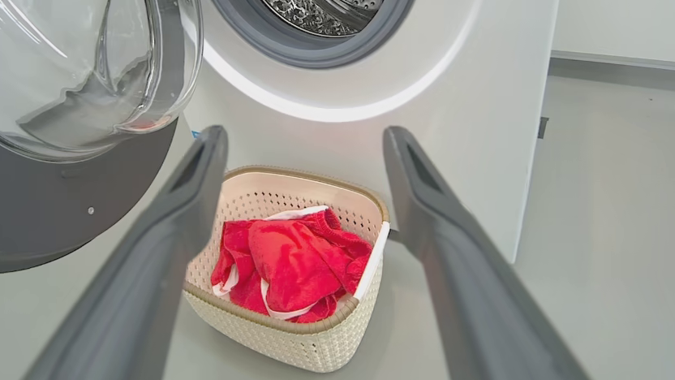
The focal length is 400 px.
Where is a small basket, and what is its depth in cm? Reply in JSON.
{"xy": [262, 190], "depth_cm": 65.5}
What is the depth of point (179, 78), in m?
0.43
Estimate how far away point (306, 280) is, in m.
0.54
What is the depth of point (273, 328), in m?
0.44
